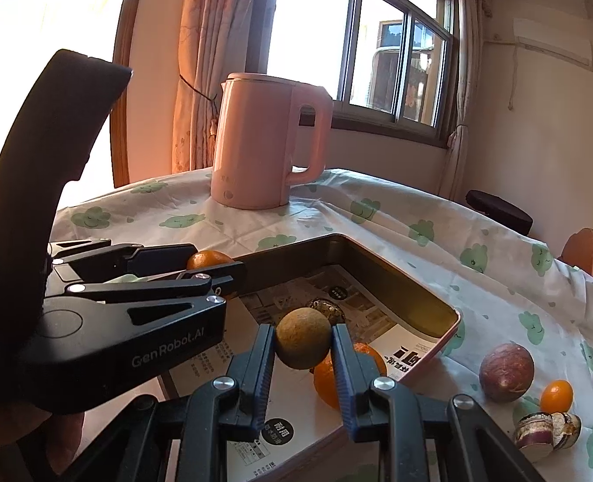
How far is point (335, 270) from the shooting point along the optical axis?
0.275 metres

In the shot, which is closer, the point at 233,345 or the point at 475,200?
the point at 233,345

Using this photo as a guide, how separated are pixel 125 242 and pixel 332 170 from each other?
366mm

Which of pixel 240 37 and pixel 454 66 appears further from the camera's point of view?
pixel 454 66

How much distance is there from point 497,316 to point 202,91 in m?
1.021

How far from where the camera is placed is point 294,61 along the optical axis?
1.137m

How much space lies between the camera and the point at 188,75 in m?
0.776

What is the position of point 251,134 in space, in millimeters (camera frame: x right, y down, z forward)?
(-68, -161, 377)

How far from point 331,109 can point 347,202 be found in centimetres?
15.1

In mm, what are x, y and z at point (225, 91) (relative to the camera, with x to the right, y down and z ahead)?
(-110, -235, 362)

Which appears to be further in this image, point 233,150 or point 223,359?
point 233,150

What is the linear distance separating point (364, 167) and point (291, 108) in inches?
51.34

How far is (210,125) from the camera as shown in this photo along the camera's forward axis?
0.886 metres

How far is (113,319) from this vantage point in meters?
0.066

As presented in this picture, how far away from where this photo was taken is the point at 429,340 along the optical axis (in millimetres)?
194

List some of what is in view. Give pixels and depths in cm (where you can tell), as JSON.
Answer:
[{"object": "purple passion fruit", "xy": [506, 371], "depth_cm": 13.1}, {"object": "tray", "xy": [401, 285], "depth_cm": 21.7}, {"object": "split purple fruit", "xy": [546, 430]}, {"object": "tan round fruit", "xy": [302, 339], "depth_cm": 10.5}, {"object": "small kumquat", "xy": [556, 397]}]

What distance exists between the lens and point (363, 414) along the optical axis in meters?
0.064

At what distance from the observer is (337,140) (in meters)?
1.379
